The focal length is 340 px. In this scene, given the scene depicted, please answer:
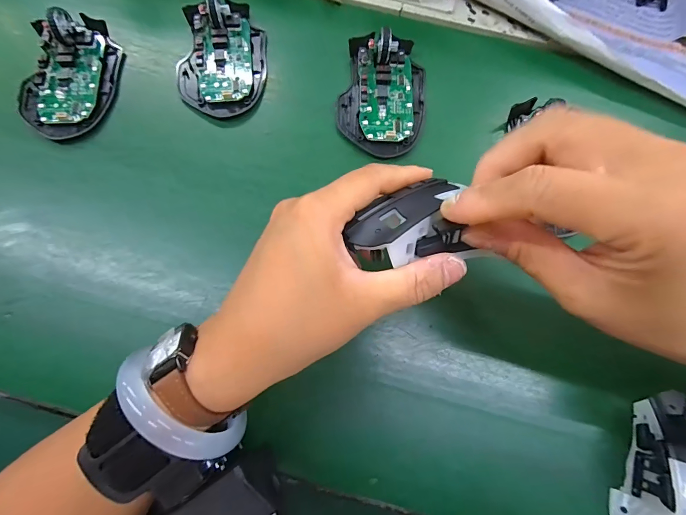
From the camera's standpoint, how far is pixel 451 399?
23.4 centimetres

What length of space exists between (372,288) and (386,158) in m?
0.16

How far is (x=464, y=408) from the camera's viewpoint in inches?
9.13

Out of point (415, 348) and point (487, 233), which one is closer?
point (487, 233)

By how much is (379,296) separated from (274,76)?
246 millimetres

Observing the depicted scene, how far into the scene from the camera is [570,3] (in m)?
0.34

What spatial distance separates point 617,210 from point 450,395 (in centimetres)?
16.9

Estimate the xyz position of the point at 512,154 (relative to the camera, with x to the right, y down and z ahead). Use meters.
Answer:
(0.067, -0.041, 0.135)

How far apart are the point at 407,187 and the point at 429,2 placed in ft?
0.85

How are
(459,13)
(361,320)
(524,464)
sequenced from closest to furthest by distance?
(361,320)
(524,464)
(459,13)

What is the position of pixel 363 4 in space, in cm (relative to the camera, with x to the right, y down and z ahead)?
(2.0, -24.1, 32.6)

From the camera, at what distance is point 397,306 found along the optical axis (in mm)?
154

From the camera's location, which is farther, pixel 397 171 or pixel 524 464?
pixel 524 464

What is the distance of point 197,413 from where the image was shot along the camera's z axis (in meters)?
0.14

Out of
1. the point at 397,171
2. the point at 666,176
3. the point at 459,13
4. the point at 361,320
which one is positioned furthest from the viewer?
the point at 459,13

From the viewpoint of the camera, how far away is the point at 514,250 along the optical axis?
0.487 feet

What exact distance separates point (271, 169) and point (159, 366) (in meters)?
0.18

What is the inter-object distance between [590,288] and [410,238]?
0.07 metres

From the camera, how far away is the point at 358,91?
0.944ft

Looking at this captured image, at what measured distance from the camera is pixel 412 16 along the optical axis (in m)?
0.33

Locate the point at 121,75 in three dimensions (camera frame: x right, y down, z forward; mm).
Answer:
(-187, -154, 286)

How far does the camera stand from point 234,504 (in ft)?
0.52
